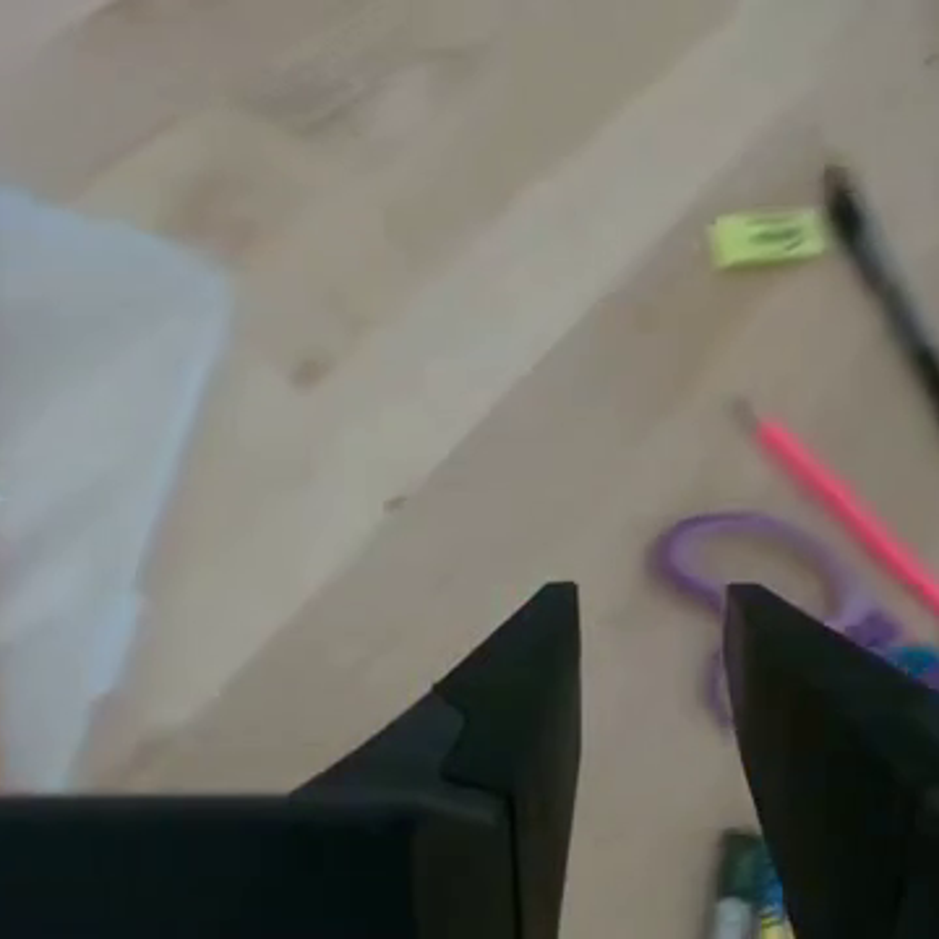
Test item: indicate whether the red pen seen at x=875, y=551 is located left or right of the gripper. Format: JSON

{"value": "right"}

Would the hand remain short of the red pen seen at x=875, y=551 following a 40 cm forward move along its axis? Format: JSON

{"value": false}

